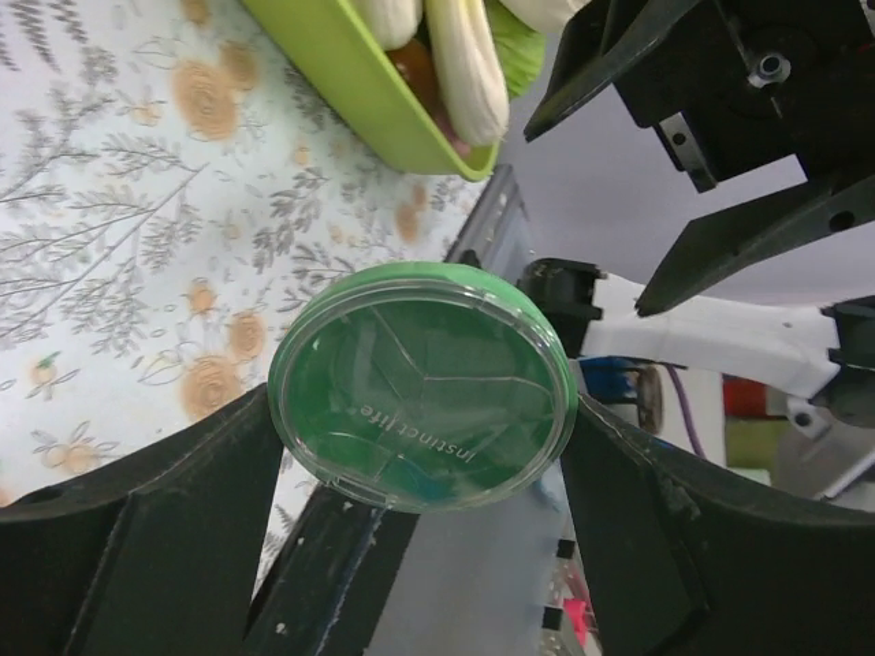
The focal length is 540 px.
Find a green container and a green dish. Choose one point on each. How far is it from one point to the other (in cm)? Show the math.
Green container: at (323, 37), depth ≈ 33.5 cm
Green dish: at (424, 388), depth ≈ 12.3 cm
Offset across the image ≈ 20.9 cm
Depth offset = 33.5 - 12.3 = 21.2 cm
Straight-line distance = sqrt(offset across the image^2 + depth offset^2) = sqrt(20.9^2 + 21.2^2) = 29.8 cm
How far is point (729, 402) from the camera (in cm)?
268.4
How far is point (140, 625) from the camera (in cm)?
7.3
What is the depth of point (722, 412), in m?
2.67
